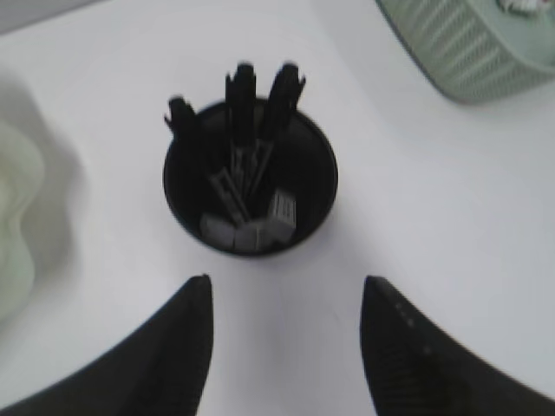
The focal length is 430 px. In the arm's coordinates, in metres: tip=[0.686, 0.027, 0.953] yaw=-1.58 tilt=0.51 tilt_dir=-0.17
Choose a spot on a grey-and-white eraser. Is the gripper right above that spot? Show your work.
Grey-and-white eraser: at (280, 221)
Where the gripper would land: (258, 273)
Offset right in the picture: about 0.006 m
Offset up in the picture: about 0.030 m
Picture right, in the arm's axes = (cos(yaw), sin(yaw)) = (cos(-1.58), sin(-1.58)) = (-0.009, -1.000)
Picture up, in the arm's axes = (-sin(yaw), cos(yaw)) = (1.000, -0.009)
Move = offset right * picture right + offset up * picture up = 0.006 * (-0.009, -1.000) + 0.030 * (1.000, -0.009) = (0.030, -0.006) m
Target = tip + move = (0.686, 0.027) + (0.030, -0.006) = (0.716, 0.021) m
Distance to move = sqrt(0.030^2 + (-0.006)^2) = 0.031 m
Lined up (within 0.02 m)? 0.031 >= 0.02, so no
